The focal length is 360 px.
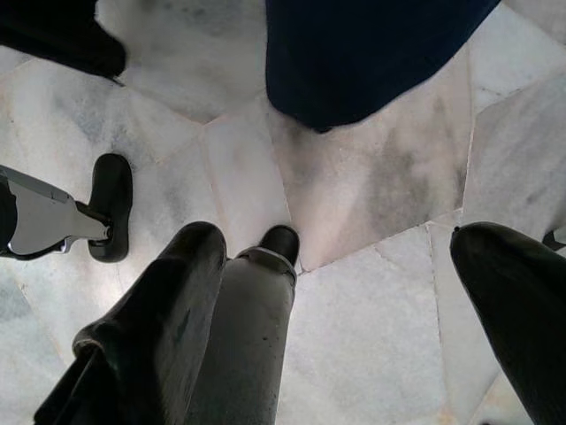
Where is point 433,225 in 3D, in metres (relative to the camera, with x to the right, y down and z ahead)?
(0.259, 0.030, 0.615)

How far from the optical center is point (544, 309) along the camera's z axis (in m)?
0.066

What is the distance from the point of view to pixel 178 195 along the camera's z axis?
2.079 feet

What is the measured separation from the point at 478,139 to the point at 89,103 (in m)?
0.677

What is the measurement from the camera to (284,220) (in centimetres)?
62.7

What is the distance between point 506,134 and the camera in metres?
0.600

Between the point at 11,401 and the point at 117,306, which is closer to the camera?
the point at 117,306

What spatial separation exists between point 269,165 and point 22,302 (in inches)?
20.89

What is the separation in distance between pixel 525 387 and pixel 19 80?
80.8 cm

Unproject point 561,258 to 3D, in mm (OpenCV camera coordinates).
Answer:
(56, 10, 72)

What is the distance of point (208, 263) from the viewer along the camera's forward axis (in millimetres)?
87

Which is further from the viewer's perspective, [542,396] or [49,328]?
[49,328]

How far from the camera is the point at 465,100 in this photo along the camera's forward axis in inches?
23.59

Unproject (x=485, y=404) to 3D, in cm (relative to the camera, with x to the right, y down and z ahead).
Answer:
(36.3, 35.3, 63.8)

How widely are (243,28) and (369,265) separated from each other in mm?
459

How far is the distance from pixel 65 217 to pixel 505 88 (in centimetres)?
69.8

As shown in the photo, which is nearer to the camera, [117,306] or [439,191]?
[117,306]

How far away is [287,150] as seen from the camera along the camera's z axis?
2.022ft

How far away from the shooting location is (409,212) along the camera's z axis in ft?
2.017

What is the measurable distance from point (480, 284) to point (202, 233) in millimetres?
70

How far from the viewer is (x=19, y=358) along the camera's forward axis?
67.2 centimetres
